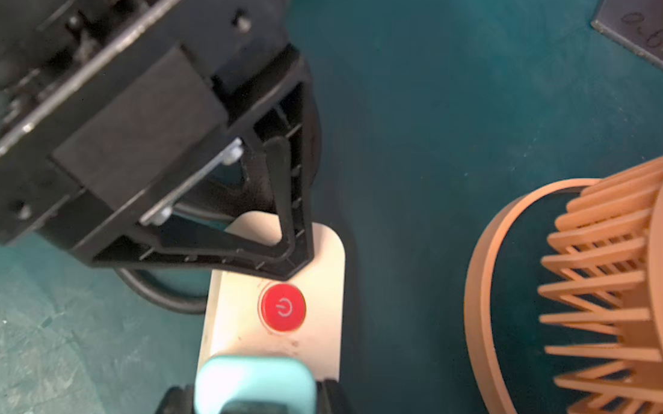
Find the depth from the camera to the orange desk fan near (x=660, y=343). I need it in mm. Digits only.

144

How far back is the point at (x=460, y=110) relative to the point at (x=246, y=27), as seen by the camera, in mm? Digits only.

155

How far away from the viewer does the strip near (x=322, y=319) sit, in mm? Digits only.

149

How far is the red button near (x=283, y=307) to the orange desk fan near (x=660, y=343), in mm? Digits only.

109

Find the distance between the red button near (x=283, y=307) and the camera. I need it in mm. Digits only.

145

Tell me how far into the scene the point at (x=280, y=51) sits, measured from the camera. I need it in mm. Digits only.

92

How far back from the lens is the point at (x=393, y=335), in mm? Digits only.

189

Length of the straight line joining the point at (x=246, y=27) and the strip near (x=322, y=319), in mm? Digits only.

101

